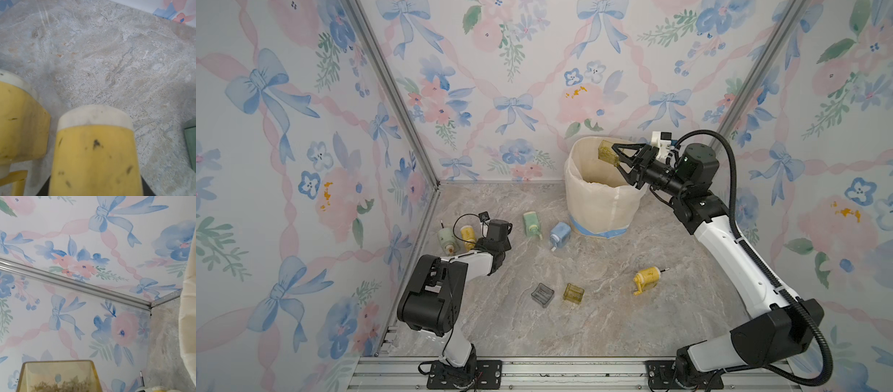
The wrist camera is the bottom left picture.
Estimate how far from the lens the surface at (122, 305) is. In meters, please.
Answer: 0.928 meters, roughly.
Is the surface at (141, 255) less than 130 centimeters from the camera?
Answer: yes
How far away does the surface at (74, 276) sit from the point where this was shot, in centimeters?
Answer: The surface at (74, 276) sits about 81.9 centimeters away.
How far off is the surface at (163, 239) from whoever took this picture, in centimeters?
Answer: 55.9 centimeters from the camera.
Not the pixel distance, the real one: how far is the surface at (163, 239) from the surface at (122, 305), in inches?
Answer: Roughly 16.4 inches.
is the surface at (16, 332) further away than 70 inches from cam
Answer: no
